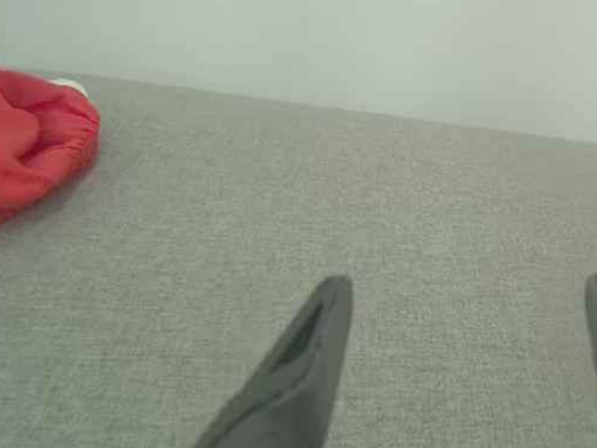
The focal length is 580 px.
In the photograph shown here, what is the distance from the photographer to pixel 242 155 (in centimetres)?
32.8

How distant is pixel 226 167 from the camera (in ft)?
1.03

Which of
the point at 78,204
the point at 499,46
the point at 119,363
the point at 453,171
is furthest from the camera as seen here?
the point at 499,46

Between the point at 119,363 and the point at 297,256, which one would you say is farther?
the point at 297,256

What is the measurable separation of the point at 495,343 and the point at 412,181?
125mm

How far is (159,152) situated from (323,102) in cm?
28.4

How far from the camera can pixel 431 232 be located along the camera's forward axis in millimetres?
266

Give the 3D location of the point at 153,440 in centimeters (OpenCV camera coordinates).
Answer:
(-4.2, 6.4, 18.0)

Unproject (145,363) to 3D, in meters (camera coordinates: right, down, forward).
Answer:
(-0.048, 0.046, 0.204)

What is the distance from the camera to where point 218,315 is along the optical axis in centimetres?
22.1

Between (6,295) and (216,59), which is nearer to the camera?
(6,295)

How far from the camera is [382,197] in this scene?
11.57 inches

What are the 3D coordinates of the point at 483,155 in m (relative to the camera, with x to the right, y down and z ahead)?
(0.117, -0.045, 0.354)

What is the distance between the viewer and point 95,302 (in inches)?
8.96

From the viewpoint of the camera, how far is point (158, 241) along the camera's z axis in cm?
25.9

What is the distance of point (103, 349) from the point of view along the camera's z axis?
21.0 centimetres

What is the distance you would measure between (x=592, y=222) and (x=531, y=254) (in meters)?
0.06

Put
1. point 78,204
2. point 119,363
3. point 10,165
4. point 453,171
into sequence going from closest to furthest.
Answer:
1. point 119,363
2. point 10,165
3. point 78,204
4. point 453,171

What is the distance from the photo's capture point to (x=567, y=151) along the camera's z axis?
0.38 meters

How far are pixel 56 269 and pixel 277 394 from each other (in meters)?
0.18

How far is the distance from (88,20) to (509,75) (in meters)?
0.38

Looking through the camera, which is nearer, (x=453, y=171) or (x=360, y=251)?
(x=360, y=251)

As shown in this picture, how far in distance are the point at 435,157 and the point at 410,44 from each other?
239 mm
